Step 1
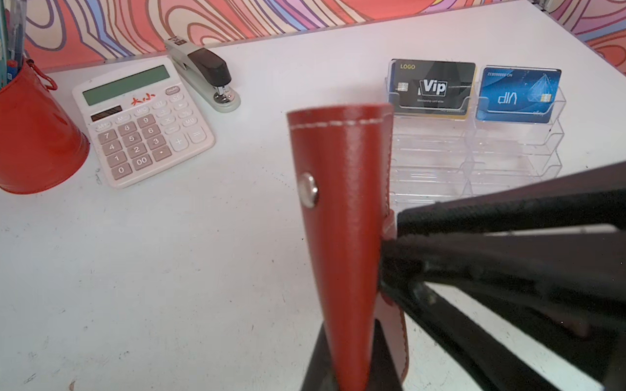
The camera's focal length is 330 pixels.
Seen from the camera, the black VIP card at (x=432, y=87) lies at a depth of 33.3 cm.
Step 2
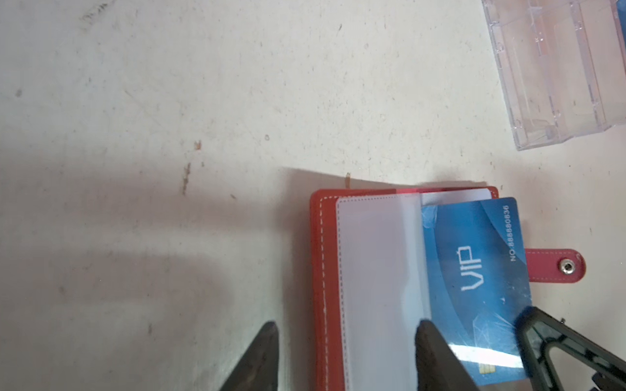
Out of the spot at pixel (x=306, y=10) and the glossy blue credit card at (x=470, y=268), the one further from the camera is the glossy blue credit card at (x=470, y=268).
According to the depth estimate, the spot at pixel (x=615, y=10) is 22.3 cm from the camera.
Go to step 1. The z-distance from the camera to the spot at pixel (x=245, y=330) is 31.6 cm.
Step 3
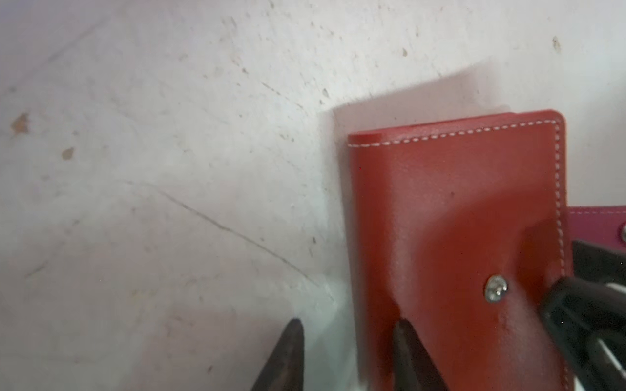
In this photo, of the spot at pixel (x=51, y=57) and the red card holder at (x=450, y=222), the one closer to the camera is the spot at pixel (x=51, y=57).
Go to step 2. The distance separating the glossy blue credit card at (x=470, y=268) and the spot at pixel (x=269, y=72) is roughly 13.3 cm.
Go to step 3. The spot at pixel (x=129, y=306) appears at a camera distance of 8.7 cm.
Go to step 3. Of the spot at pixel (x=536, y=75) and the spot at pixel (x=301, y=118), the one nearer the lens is the spot at pixel (x=301, y=118).
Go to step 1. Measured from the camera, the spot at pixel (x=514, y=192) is 9.1 cm away.
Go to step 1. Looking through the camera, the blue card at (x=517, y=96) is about 33.3 cm away.
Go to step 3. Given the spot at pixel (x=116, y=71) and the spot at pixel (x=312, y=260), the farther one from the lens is the spot at pixel (x=312, y=260).
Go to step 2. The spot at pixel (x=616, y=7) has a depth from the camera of 22.4 cm.
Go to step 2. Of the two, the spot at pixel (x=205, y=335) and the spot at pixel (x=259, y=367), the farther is the spot at pixel (x=205, y=335).
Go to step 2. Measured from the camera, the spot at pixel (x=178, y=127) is 11.3 cm away.
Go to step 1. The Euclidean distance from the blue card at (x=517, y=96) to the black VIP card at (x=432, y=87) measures 9.9 cm.
